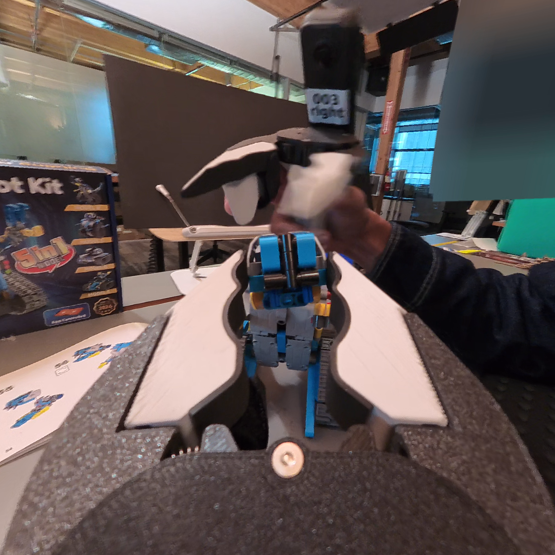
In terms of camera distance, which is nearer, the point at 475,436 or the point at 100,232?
the point at 475,436

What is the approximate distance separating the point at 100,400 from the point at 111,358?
1.017ft

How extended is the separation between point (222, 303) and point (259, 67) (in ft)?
16.47

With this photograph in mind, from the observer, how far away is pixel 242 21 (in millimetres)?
3666

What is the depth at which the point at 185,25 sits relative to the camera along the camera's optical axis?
334.1 cm

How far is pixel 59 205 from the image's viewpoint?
1.229 ft

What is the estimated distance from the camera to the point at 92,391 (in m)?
0.07

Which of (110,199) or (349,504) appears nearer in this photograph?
(349,504)

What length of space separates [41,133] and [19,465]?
152.26 inches

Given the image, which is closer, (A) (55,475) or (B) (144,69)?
(A) (55,475)

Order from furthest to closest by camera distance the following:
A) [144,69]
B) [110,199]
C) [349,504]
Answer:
[144,69] > [110,199] > [349,504]

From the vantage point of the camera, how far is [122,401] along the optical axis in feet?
0.22

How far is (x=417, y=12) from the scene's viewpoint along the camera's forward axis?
0.70m

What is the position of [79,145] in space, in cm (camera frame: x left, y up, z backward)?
(216.1, 144.2, -319.2)

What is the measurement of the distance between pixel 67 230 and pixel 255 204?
298mm

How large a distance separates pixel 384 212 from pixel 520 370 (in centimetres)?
503.8

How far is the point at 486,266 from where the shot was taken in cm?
95.2

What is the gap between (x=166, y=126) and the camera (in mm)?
502

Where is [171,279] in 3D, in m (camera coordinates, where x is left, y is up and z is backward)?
(0.238, -0.005, -0.645)

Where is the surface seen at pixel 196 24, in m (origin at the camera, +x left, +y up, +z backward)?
(0.955, 3.006, -3.399)

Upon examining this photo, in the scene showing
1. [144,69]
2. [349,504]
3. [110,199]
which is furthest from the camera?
[144,69]

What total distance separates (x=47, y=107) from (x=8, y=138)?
481mm

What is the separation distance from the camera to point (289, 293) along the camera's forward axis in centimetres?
13.3
